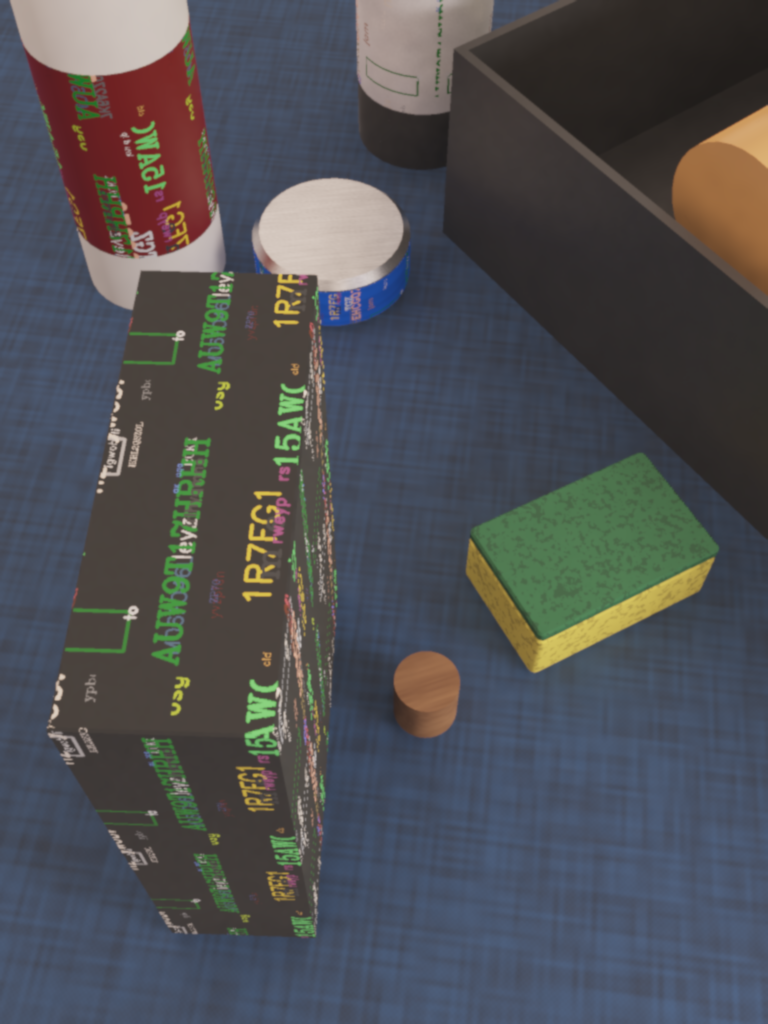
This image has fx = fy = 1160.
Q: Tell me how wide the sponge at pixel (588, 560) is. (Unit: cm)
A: The sponge at pixel (588, 560) has a width of 6.8 centimetres.
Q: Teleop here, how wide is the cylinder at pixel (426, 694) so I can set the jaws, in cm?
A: The real-world width of the cylinder at pixel (426, 694) is close to 2.6 centimetres.
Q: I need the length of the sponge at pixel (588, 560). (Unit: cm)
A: The estimate for the length of the sponge at pixel (588, 560) is 10.0 centimetres.
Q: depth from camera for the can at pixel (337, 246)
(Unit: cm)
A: Along the camera's viewing axis, the can at pixel (337, 246) is 61.2 centimetres out.
